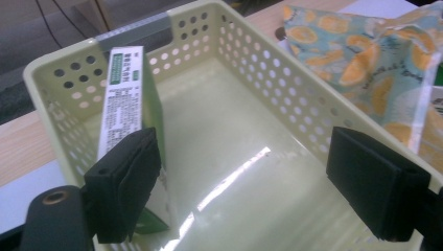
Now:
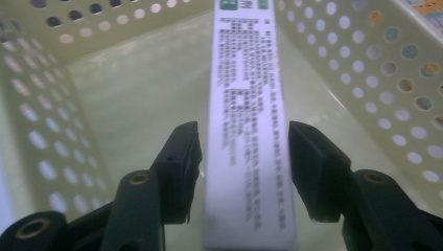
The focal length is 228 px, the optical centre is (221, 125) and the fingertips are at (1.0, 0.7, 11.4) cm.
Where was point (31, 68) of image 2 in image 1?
[68, 128]
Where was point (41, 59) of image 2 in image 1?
[70, 121]
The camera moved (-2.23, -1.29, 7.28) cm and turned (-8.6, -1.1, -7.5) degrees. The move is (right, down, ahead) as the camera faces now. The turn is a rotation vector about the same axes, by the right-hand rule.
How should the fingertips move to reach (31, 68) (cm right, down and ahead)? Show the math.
In image 1: (68, 128)
Lens distortion: small
Without the rotation = (68, 128) rotated by (8.6, 1.1, 7.5) degrees = (75, 74)
Shift in x = 75 - 31 = 44 px
Pixels from centre = 75 - 221 = -146 px
Depth = (focal length × move right - pixels from centre × move ahead) / shift = (228 × (-2.23) - (-146) × 7.28) / 44 = (-508.44 - (-1062.88)) / 44 = 554.44 / 44 = 12.6 cm
Right of the camera ≈ -10.7 cm
Down from the camera ≈ -3.2 cm
From the fingertips = (right, down, depth) - fingertips = (-10.7, -3.2, 12.6) - (1.0, 0.7, 11.4) = (-11.7, -3.9, 1.2) cm
If I closed now, would that point be between the fingertips? no
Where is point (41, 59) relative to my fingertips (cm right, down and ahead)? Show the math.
In image 1: (70, 121)
Lens distortion: small
Without the rotation = (70, 121) rotated by (8.6, 1.1, 7.5) degrees = (77, 67)
Shift in x = 77 - 41 = 36 px
Pixels from centre = 77 - 221 = -144 px
Depth = (focal length × move right - pixels from centre × move ahead) / shift = (228 × (-2.23) - (-144) × 7.28) / 36 = (-508.44 - (-1048.32)) / 36 = 539.88 / 36 = 15.0 cm
Right of the camera ≈ -12.0 cm
Down from the camera ≈ -4.5 cm
From the fingertips = (right, down, depth) - fingertips = (-12.0, -4.5, 15.0) - (1.0, 0.7, 11.4) = (-13.0, -5.2, 3.6) cm
If I closed now, would that point be between the fingertips? no
